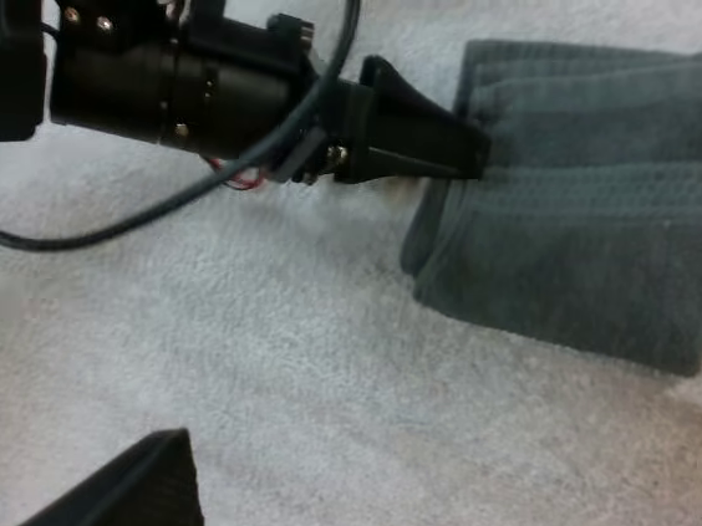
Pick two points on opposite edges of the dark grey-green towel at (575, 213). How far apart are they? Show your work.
True span ≈ 15.4 cm
Edge pixels: (545, 339), (616, 48)
Apparent span = √((616 - 545)² + (339 - 48)²) = 300 px
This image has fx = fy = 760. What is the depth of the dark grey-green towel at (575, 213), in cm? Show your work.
Distance from the camera = focal length × true span / apparent span = 760 × 15.4 / 300 = 39.0 cm
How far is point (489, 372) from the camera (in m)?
0.38
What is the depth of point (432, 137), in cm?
36.2
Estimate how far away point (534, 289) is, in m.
0.38
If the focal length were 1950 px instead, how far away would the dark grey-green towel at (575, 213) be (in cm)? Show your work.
Distance from the camera = focal length × true span / apparent span = 1950 × 15.4 / 300 = 100.1 cm
